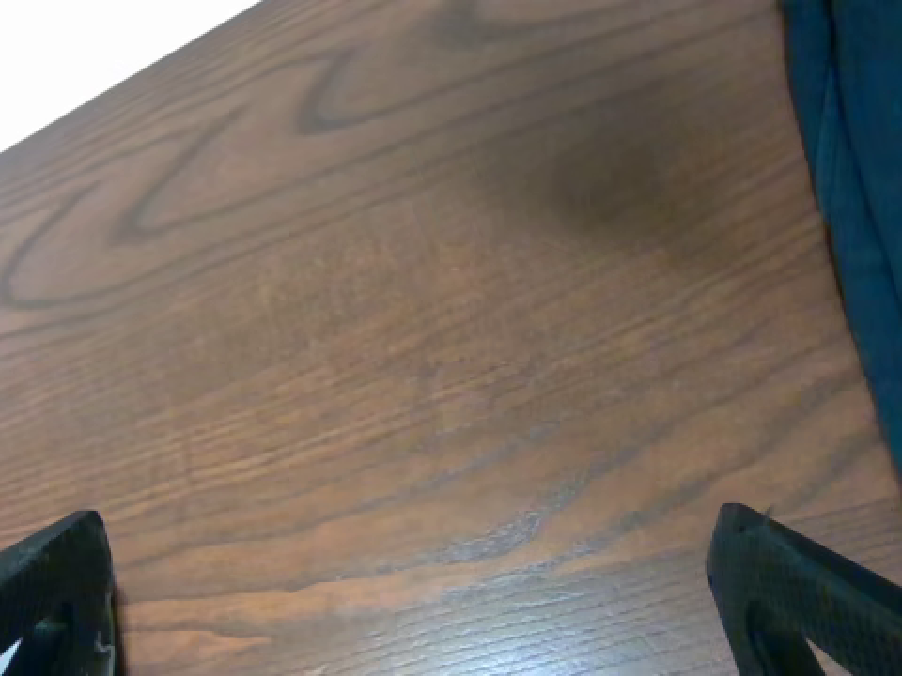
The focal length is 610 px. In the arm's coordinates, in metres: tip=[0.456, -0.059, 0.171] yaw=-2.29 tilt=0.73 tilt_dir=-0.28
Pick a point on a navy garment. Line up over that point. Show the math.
Navy garment: pixel (901, 62)
Going straight down, the gripper lands at: (553, 504)
Error right in the picture ≈ 0.140 m
Error up in the picture ≈ 0.169 m
Picture right, in the arm's axes = (cos(yaw), sin(yaw)) = (cos(-2.29), sin(-2.29)) = (-0.659, -0.752)
Picture up, in the arm's axes = (-sin(yaw), cos(yaw)) = (0.752, -0.659)
Move = error right * picture right + error up * picture up = 0.140 * (-0.659, -0.752) + 0.169 * (0.752, -0.659) = (0.035, -0.217) m
Goal = tip + move = (0.456, -0.059) + (0.035, -0.217) = (0.491, -0.276) m
Distance to move = sqrt(0.035^2 + (-0.217)^2) = 0.220 m
Lined up already (within 0.02 m)? 0.220 >= 0.02, so no
